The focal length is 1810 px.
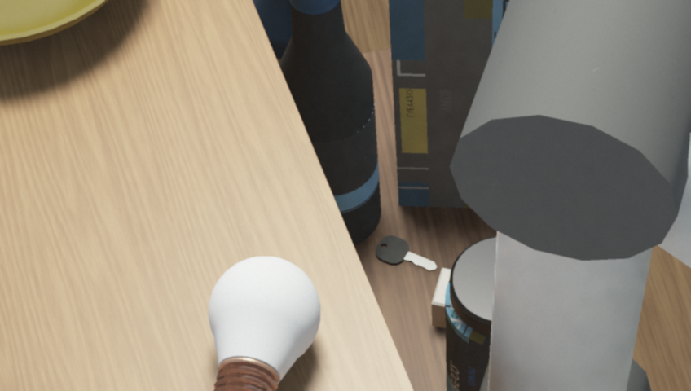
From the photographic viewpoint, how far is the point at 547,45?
24.86 inches

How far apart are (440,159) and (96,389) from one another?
438 mm

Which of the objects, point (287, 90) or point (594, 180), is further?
point (287, 90)

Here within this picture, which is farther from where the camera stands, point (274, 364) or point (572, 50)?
point (274, 364)

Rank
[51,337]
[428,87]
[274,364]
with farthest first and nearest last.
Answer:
[428,87] → [51,337] → [274,364]

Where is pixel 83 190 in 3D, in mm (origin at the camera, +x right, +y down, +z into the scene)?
(-121, -2, 834)

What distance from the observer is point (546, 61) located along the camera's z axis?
0.626 meters

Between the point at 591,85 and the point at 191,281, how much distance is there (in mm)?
251

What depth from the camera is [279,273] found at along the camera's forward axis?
746mm

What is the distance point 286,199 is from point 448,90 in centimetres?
30.1

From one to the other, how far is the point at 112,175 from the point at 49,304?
0.241 feet

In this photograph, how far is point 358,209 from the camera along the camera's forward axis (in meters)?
1.162

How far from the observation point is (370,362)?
772 mm

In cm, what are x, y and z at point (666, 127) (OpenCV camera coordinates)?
(11.1, -2.3, 62.3)

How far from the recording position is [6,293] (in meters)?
0.802

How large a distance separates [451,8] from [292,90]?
108mm

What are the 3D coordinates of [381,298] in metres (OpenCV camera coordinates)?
(0.023, 0.066, 1.165)

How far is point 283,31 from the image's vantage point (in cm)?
113.9

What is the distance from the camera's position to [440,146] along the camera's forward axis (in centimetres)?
115.0

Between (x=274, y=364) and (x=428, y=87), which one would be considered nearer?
(x=274, y=364)

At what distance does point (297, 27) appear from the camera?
3.416 feet

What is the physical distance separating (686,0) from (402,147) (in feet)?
1.686

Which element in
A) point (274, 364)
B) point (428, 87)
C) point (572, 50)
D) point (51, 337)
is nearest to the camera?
point (572, 50)
